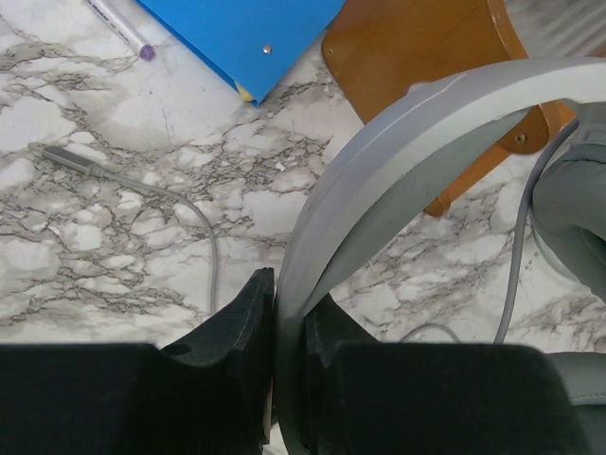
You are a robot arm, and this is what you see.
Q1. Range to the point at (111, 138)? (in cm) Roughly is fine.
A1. About 31 cm.

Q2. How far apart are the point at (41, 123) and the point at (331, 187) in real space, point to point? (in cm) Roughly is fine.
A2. About 30 cm.

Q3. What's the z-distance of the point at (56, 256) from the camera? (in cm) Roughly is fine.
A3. About 30 cm.

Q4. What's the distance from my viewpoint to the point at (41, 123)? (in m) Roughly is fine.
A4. About 0.29 m.

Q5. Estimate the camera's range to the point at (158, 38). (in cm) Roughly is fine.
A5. About 31 cm.

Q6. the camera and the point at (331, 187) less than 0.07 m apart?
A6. No.

